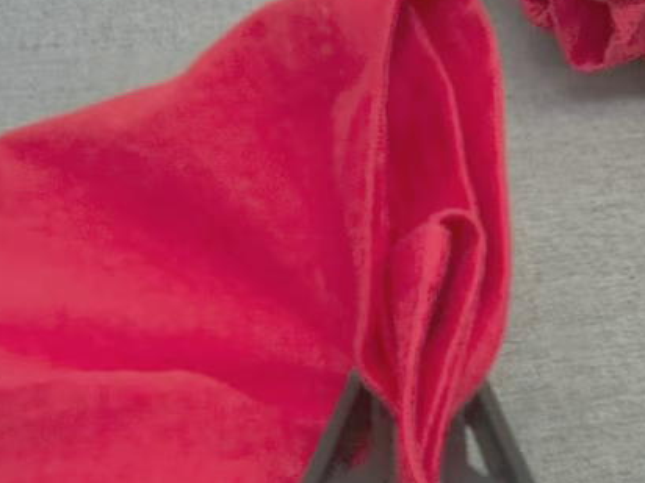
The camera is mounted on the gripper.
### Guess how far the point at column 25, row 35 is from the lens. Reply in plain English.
Looks like 21.7 centimeters.

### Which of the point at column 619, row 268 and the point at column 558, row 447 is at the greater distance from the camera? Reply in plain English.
It would be the point at column 619, row 268.

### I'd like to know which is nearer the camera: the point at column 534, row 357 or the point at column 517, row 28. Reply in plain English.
The point at column 534, row 357, by the look of it.

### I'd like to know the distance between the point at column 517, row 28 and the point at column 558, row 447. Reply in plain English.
Close to 13.1 centimeters.

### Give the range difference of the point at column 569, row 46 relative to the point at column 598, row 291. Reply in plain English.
About 2.8 centimeters further away.

